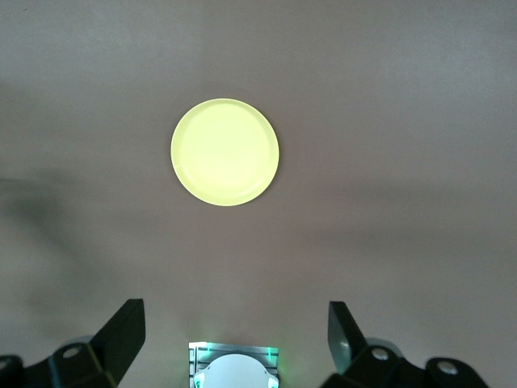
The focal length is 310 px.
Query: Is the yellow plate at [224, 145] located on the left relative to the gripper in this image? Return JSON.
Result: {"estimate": true}
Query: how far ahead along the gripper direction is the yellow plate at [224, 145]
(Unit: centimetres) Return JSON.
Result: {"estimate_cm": 39.6}
